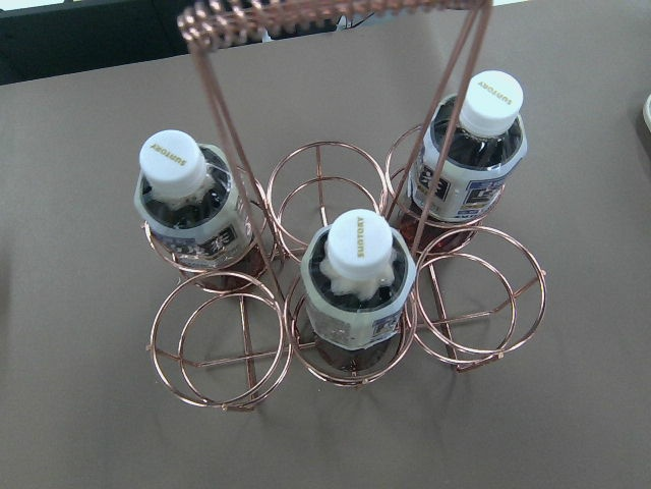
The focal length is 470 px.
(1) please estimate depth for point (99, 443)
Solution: around 15.3 in
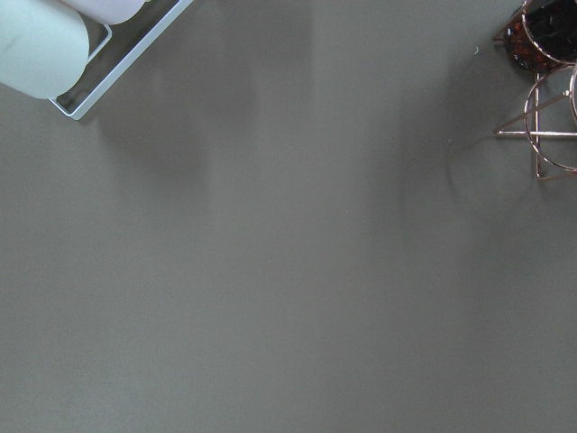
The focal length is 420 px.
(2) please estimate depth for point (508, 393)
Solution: around 15.2 in
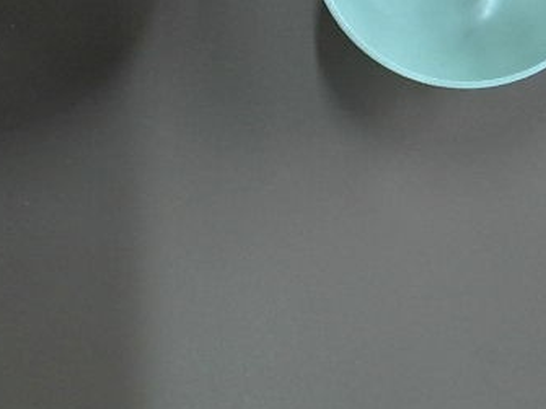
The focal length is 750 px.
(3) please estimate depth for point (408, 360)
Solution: around 14.9 in
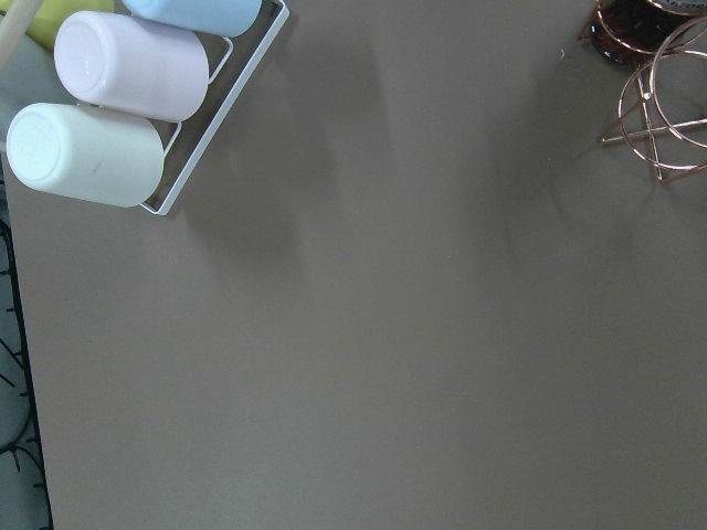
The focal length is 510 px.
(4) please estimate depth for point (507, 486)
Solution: around 17.3 in
